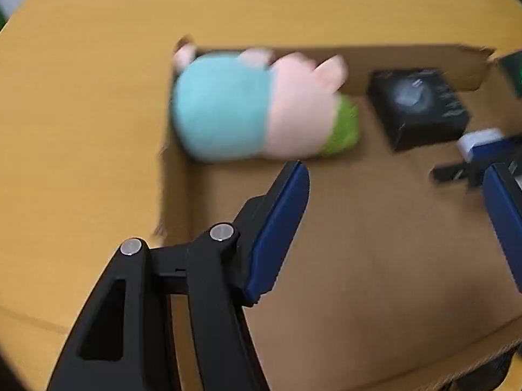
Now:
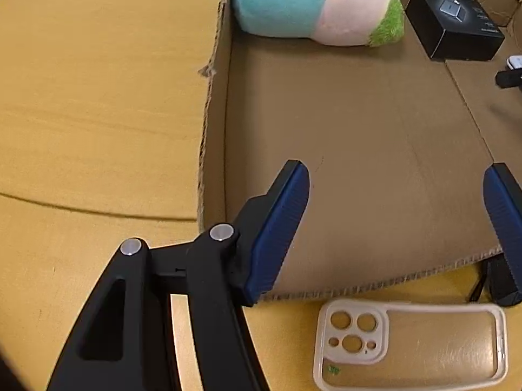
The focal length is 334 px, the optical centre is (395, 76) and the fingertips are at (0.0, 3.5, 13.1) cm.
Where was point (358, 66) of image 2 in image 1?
[316, 175]
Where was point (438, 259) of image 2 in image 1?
[405, 363]
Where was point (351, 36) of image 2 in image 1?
[302, 150]
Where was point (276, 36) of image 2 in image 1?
[227, 160]
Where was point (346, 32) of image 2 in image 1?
[296, 148]
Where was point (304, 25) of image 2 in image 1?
[252, 148]
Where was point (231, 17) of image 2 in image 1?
[179, 152]
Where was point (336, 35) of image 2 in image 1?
[287, 152]
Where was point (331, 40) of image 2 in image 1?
[283, 156]
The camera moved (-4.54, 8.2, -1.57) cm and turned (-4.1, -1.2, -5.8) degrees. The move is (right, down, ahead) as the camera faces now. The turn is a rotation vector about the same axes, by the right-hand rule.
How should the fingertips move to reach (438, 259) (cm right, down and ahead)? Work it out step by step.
Match in image 1: (405, 363)
Lens distortion: too large to triangulate
Estimated depth ≈ 23.6 cm
Right of the camera ≈ 3.5 cm
Down from the camera ≈ 14.6 cm
Offset = (right, down, depth) − fingertips = (3.5, 14.6, 23.6) − (0.0, 3.5, 13.1) = (3.5, 11.1, 10.5) cm
If I closed now, would that point be between the fingertips? no
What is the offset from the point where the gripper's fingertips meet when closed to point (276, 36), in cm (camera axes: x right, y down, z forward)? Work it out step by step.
Match in image 1: (227, 160)
Lens distortion: too large to triangulate
Estimated depth ≈ 31.8 cm
Right of the camera ≈ -11.9 cm
Down from the camera ≈ -4.0 cm
Offset = (right, down, depth) − fingertips = (-11.9, -4.0, 31.8) − (0.0, 3.5, 13.1) = (-11.9, -7.5, 18.7) cm
If I closed now, would that point be between the fingertips? no
